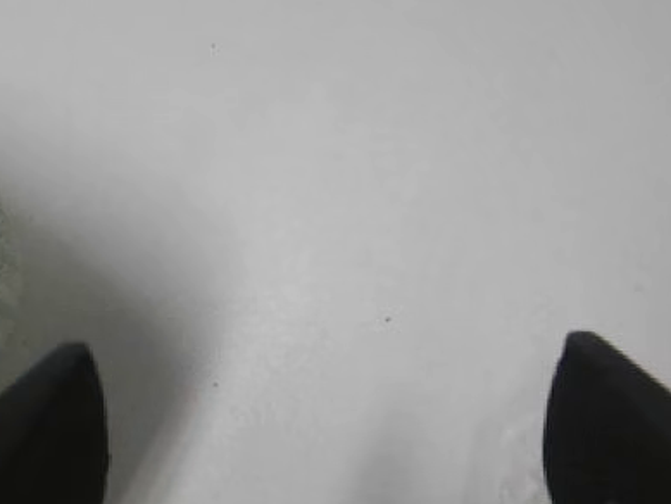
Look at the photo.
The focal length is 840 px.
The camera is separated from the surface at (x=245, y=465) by 24 cm.
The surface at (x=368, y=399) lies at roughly 25 cm from the camera.
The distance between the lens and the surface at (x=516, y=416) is 24 cm.
